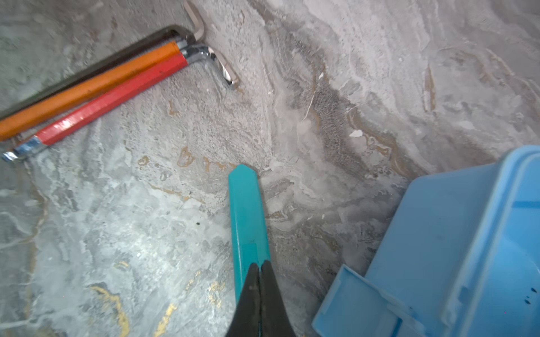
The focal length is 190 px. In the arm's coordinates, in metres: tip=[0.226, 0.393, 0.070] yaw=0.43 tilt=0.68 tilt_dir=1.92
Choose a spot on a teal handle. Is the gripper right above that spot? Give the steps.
Teal handle: pixel (248, 225)
Spot straight below the gripper: (251, 253)
Offset right in the picture: about -0.002 m
Offset up in the picture: about 0.017 m
Picture right, in the arm's axes = (cos(yaw), sin(yaw)) = (cos(0.43), sin(0.43)) = (0.909, 0.417)
Picture up, in the arm's axes = (-sin(yaw), cos(yaw)) = (-0.417, 0.909)
Move = offset right * picture right + offset up * picture up = -0.002 * (0.909, 0.417) + 0.017 * (-0.417, 0.909) = (-0.009, 0.015) m
Target = tip + move = (0.226, 0.393) + (-0.009, 0.015) = (0.217, 0.408) m
Distance to move = sqrt((-0.009)^2 + 0.015^2) = 0.017 m
Lined up (within 0.02 m)? 0.017 < 0.02, so yes
